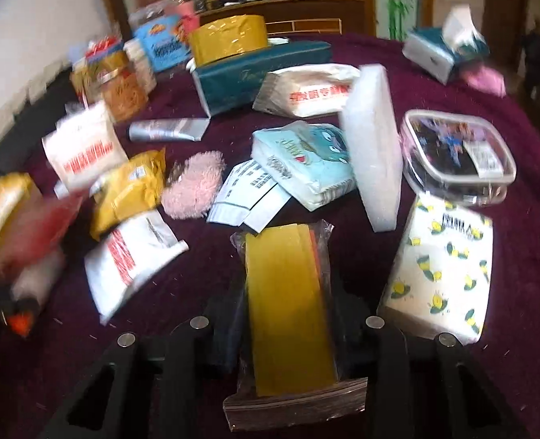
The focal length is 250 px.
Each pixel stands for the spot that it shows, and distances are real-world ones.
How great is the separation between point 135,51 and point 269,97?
32.9 centimetres

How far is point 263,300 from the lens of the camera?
9.8 centimetres

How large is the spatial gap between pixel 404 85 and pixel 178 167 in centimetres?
28.0

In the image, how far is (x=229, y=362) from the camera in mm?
67

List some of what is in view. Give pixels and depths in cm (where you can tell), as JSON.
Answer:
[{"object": "yellow pouch", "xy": [130, 193], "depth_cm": 15.9}, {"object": "round table", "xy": [529, 317]}, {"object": "pale blue tissue pack", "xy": [308, 161], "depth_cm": 12.9}, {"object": "pink fluffy cloth", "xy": [193, 185], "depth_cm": 14.7}, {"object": "white foam block", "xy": [376, 148], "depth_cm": 9.7}, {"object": "clear lidded tub", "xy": [456, 156]}]

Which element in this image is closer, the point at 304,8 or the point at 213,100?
the point at 213,100

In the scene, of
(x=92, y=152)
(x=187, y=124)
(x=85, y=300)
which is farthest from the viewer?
(x=187, y=124)

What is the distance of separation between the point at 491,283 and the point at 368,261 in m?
0.082

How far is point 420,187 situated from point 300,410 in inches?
5.76

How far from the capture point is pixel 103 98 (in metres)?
0.265

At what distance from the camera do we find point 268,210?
0.127 metres

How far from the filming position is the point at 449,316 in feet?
0.271

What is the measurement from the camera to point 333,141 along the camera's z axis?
5.68 inches

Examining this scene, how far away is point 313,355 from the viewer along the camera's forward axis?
84 millimetres

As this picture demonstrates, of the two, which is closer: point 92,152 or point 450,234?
point 450,234

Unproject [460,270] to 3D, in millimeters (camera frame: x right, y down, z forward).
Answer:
(92, 25, 93)

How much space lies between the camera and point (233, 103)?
0.733 feet

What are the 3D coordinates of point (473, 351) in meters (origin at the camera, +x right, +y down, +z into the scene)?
(0.104, 0.070, 0.082)
